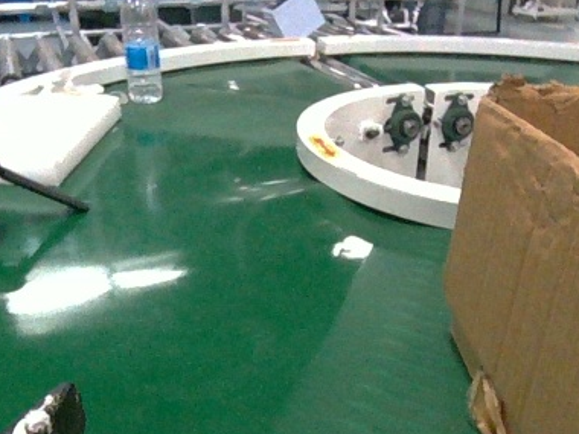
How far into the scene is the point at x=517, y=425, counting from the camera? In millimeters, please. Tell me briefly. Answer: Looking through the camera, the point at x=517, y=425 is about 348 millimeters away.
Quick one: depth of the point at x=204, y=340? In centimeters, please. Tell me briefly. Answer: From the lens, the point at x=204, y=340 is about 49.2 centimeters away.
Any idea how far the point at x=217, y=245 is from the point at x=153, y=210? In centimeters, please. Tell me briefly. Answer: As the crow flies, the point at x=217, y=245 to the point at x=153, y=210 is 12.0 centimeters.
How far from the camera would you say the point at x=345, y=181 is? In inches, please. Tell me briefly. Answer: The distance from the camera to the point at x=345, y=181 is 29.2 inches.
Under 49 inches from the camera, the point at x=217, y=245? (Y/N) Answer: Y.
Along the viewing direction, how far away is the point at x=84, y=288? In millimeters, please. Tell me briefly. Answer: Along the camera's viewing axis, the point at x=84, y=288 is 562 millimeters out.
